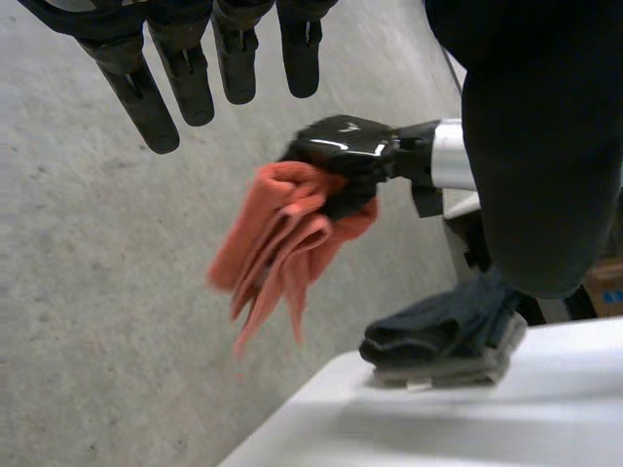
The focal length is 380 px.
Along the viewing direction, how far away is the small white tag @ (419, 386), in cm? Round it.
Answer:
62 cm
how far away is pixel (427, 100) from the camera in this shot
Measure in cm. Round it.
Answer:
201 cm
How far is pixel (109, 103) from where the picture was taken, in cm? Round it.
Answer:
72 cm
